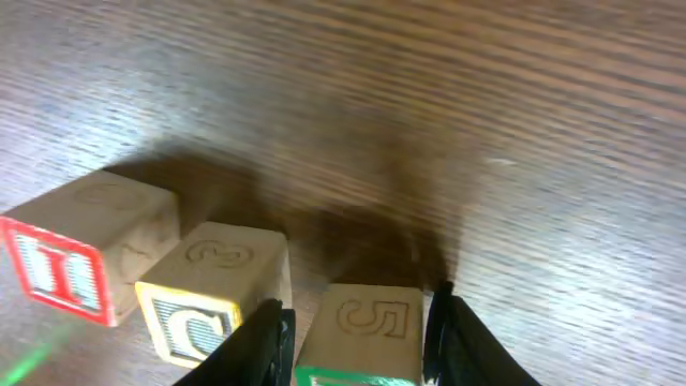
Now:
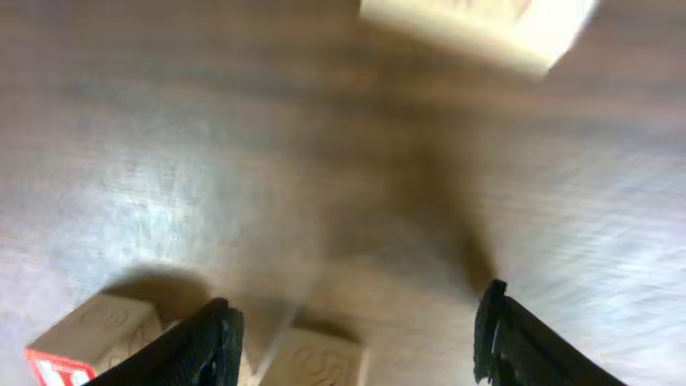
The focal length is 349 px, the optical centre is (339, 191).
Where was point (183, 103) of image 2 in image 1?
out of view
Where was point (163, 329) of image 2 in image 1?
[180, 229]
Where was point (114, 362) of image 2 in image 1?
[128, 256]
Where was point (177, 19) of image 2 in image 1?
out of view
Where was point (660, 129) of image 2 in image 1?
out of view
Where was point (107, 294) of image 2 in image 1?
[111, 172]
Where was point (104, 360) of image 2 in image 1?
[114, 247]
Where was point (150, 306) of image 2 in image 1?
[170, 195]
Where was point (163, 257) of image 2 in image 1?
[204, 129]
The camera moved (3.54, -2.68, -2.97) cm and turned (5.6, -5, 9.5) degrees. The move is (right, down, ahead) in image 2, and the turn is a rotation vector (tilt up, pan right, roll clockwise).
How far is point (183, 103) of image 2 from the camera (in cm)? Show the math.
In image 1: out of view, so can't triangulate
Depth by eye ≈ 10.1 cm
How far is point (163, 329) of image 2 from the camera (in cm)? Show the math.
In image 1: (180, 229)
Lens distortion: small
With the camera's turn undone = (180, 229) rotated by (-5.6, 5, -9.5) degrees = (224, 285)
Shift in x = 224 - 163 = 61 px
Pixels from centre = 224 - 339 = -115 px
Depth = (focal length · move right - pixels from centre · move ahead) / shift = (349 · 3.54 - (-115) · (-2.97)) / 61 = (1235.46 - 341.55) / 61 = 893.91 / 61 = 14.7 cm
